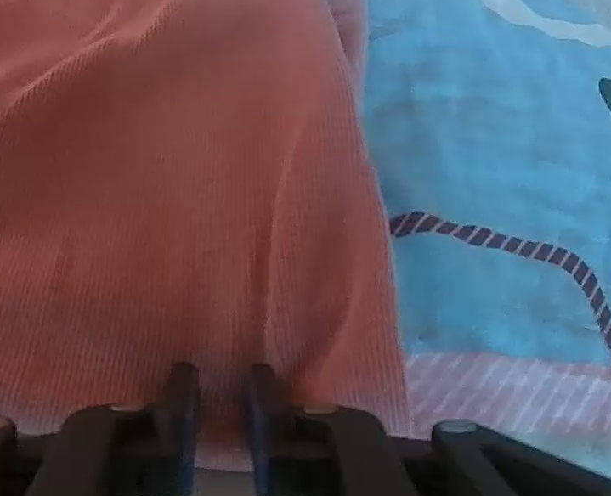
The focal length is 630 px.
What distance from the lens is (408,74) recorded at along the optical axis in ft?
0.91

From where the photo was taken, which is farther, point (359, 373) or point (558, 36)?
point (558, 36)

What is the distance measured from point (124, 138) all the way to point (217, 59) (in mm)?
55

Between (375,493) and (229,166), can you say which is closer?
(375,493)

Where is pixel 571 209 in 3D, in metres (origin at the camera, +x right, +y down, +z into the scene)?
(0.107, -0.015, 0.236)

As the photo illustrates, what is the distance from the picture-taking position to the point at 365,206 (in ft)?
0.61

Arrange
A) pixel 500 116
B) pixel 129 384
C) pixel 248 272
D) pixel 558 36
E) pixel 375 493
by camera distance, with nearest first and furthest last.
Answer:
pixel 375 493 → pixel 129 384 → pixel 248 272 → pixel 500 116 → pixel 558 36

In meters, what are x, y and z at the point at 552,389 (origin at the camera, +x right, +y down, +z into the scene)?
(0.078, 0.043, 0.182)

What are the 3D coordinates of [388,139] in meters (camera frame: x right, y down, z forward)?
(0.033, -0.042, 0.244)

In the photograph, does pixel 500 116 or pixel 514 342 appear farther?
pixel 500 116

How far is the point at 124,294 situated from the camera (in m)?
0.15

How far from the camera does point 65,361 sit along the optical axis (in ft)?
0.44

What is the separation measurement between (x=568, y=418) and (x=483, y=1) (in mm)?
262

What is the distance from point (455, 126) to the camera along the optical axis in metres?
0.26

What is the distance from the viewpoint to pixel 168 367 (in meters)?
0.14

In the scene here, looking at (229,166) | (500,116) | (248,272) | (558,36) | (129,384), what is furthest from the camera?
(558,36)

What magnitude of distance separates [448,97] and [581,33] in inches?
5.75

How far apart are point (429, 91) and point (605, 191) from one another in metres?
0.09

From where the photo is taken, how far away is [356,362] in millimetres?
141

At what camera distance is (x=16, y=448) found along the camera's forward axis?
82 mm

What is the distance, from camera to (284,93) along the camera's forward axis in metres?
0.22

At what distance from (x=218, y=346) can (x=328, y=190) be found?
0.219 ft

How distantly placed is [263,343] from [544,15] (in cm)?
30.9
